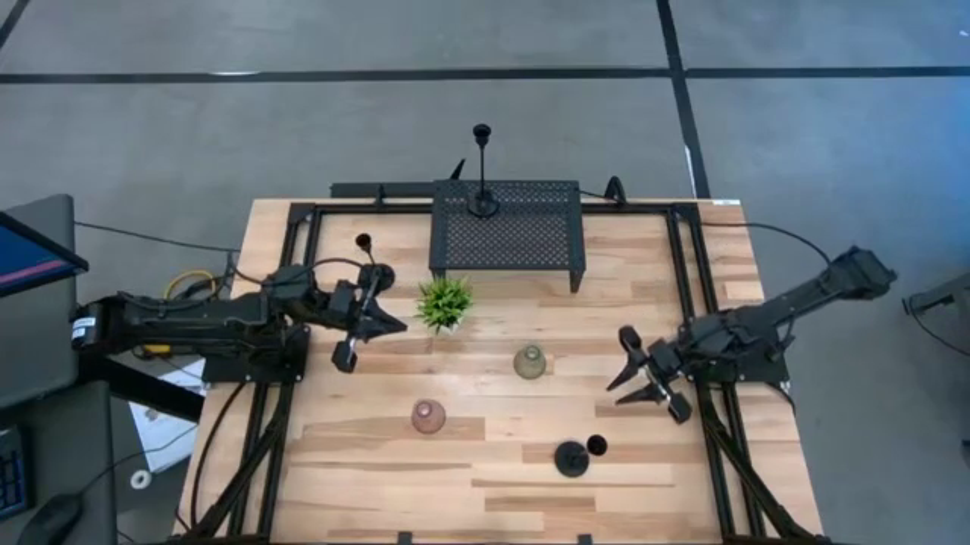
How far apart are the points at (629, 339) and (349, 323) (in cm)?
49.5
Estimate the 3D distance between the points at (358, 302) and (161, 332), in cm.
34.9
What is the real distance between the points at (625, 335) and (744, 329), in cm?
20.2
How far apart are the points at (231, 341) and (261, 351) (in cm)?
5.8
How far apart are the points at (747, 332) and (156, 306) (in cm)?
99.4
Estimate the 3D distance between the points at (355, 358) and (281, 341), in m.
0.194
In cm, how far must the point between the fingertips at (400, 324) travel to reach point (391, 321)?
1.6
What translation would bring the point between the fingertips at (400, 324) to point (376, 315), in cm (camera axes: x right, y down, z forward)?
-4.1, -1.5, 0.0
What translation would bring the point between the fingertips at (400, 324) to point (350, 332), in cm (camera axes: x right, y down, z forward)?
-8.0, 1.1, -1.3
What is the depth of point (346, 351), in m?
0.803
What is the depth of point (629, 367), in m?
0.866
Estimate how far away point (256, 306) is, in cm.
83.0
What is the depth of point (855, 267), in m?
0.844
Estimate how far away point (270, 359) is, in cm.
94.8
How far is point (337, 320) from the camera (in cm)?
80.1
